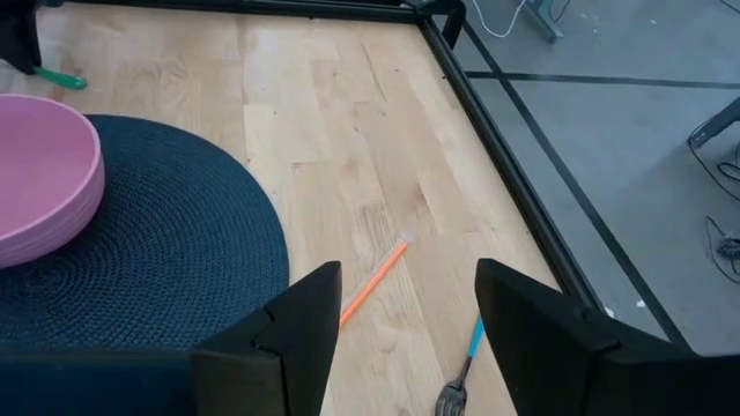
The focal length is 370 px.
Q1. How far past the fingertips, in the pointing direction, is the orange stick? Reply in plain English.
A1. The along-axis distance from the fingertips to the orange stick works out to 24.8 centimetres.

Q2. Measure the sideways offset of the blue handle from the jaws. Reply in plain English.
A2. Seen from the wrist camera, the blue handle is offset from the fingertips by 8.1 centimetres to the right.

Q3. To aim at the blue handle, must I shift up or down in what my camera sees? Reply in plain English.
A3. As shown by the wrist cam, the gripper reaches the blue handle in aim by moving down.

